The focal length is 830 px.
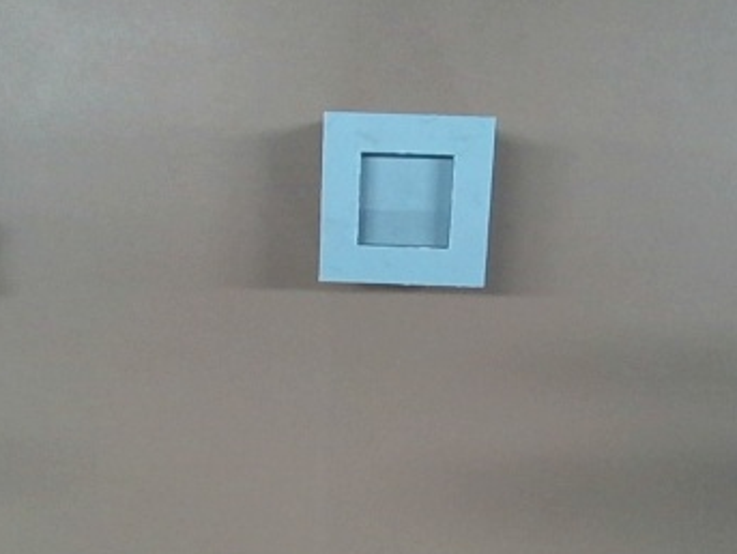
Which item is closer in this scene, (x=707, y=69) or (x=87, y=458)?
(x=707, y=69)

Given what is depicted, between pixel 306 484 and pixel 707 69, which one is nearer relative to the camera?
pixel 707 69

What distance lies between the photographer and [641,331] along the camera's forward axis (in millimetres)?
539

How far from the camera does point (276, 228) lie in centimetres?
52.9

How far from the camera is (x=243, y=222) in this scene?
529 millimetres

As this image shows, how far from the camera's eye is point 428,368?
54.2 centimetres

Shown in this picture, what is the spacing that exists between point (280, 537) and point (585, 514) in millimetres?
209

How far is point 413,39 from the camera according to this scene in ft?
1.69

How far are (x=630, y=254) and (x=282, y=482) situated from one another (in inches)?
10.72

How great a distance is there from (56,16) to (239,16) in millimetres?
112

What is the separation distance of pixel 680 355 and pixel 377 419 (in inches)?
7.92

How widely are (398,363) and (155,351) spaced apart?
16.0cm

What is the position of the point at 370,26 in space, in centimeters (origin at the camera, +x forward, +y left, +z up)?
(51.3, -0.1, 15.1)

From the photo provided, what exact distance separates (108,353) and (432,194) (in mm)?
242

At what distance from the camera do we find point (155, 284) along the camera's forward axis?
53.4 cm

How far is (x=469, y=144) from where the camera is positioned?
44.7 cm

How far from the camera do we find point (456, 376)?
54.3 centimetres

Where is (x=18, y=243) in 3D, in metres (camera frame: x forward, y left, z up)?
(0.531, 0.227, 0.021)

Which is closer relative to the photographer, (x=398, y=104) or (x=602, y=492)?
(x=398, y=104)

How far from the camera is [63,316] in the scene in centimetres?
53.7

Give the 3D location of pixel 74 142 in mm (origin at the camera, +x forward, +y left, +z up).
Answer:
(522, 186, 84)
